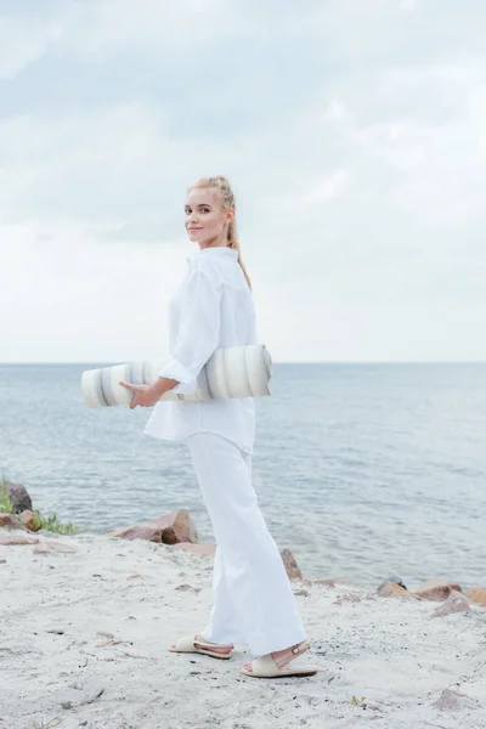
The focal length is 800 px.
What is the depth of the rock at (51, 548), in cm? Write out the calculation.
Opposite edges: (32, 551), (74, 549)
Physical span ≈ 34.8 cm
Apparent span = √((74 − 32)² + (551 − 549)²) = 42 px
Depth = focal length × physical span / apparent span = 800 × 34.8 / 42 = 662.9 cm
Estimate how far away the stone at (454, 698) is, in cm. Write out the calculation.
Opposite edges: (434, 701), (471, 701)
Physical span ≈ 16.0 cm
Apparent span = 471 − 434 = 37 px
Depth = focal length × physical span / apparent span = 800 × 16.0 / 37 = 345.9 cm
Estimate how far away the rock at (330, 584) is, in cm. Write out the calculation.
Opposite edges: (312, 583), (348, 583)
Physical span ≈ 30.7 cm
Apparent span = 348 − 312 = 36 px
Depth = focal length × physical span / apparent span = 800 × 30.7 / 36 = 682.2 cm
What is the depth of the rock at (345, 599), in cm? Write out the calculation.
Opposite edges: (333, 602), (361, 599)
Physical span ≈ 20.3 cm
Apparent span = √((361 − 333)² + (602 − 599)²) = 28 px
Depth = focal length × physical span / apparent span = 800 × 20.3 / 28 = 580.0 cm
